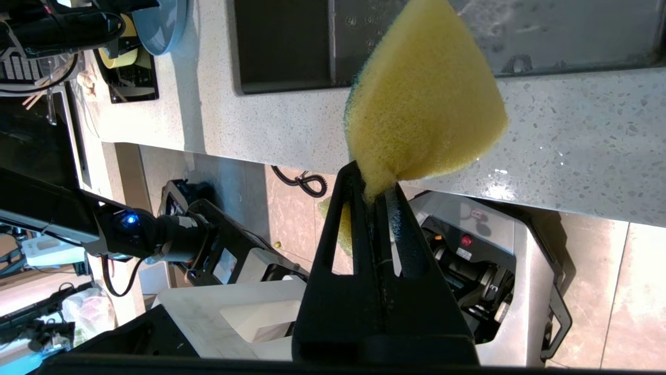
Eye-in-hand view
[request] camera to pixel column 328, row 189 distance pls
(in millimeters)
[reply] roughly 1677 millimeters
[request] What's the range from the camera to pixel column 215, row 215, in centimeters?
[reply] roughly 67.3 centimeters
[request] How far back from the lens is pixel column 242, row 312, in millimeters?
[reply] roughly 387 millimeters
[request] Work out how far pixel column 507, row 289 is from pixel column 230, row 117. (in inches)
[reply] roughly 38.0 inches
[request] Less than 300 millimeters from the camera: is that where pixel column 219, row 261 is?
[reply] no
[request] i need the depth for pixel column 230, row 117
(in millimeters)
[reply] roughly 541 millimeters
